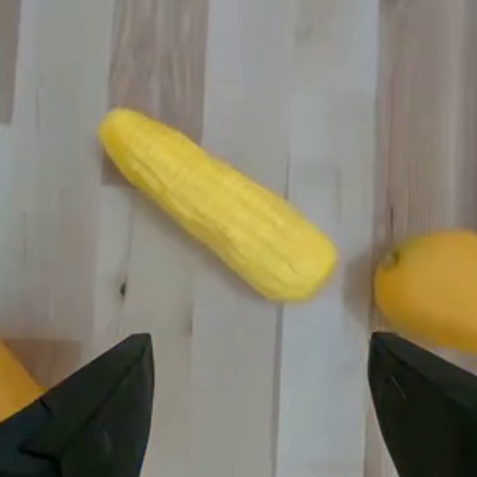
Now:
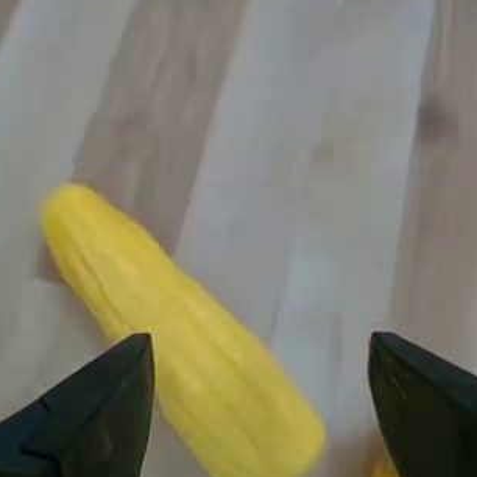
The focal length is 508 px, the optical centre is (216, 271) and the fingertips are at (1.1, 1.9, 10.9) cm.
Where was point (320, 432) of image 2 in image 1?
[332, 252]
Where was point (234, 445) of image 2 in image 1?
[276, 269]
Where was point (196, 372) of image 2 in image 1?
[239, 225]
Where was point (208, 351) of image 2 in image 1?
[245, 210]
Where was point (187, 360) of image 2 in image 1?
[232, 219]
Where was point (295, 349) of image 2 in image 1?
[307, 194]
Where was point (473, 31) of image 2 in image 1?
out of view
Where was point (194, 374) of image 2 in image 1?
[239, 227]
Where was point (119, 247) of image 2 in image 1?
[167, 150]
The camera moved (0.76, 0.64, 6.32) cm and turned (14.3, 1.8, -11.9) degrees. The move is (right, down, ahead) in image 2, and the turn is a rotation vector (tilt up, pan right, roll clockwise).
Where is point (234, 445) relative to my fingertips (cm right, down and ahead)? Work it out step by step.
Same point in image 1: (276, 269)
Lens distortion: small
Without the rotation = (276, 269) rotated by (-14.3, -1.8, 11.9) degrees = (247, 409)
Parallax in y = 409 − 445 = -36 px
Pixels from centre = 409 − 271 = 138 px
Depth = (focal length × move down − pixels from centre × move ahead) / parallax = (508 × 0.64 − 138 × 6.32) / (-36) = (325.12 − 872.16) / (-36) = -547.04 / (-36) = 15.2 cm
Right of the camera = (x − centre x) × depth / focal length = (234 − 216) × 15.2 / 508 = 0.5 cm
Down from the camera = (y − centre y) × depth / focal length = (445 − 271) × 15.2 / 508 = 5.2 cm
From the fingertips = (right, down, depth) − fingertips = (0.5, 5.2, 15.2) − (1.1, 1.9, 10.9) = (-0.6, 3.3, 4.3) cm
Would closing now pinch that exact spot? no
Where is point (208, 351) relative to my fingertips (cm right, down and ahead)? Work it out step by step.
Same point in image 1: (245, 210)
Lens distortion: small
Without the rotation = (245, 210) rotated by (-14.3, -1.8, 11.9) degrees = (228, 342)
Parallax in x = 228 − 208 = 20 px
Pixels from centre = 228 − 216 = 12 px
Depth = (focal length × move right − pixels from centre × move ahead) / parallax = (508 × 0.76 − 12 × 6.32) / 20 = (386.08 − 75.84) / 20 = 310.24 / 20 = 15.5 cm
Right of the camera = (x − centre x) × depth / focal length = (208 − 216) × 15.5 / 508 = -0.2 cm
Down from the camera = (y − centre y) × depth / focal length = (351 − 271) × 15.5 / 508 = 2.4 cm
From the fingertips = (right, down, depth) − fingertips = (-0.2, 2.4, 15.5) − (1.1, 1.9, 10.9) = (-1.3, 0.5, 4.6) cm
Would closing now pinch that exact spot? no
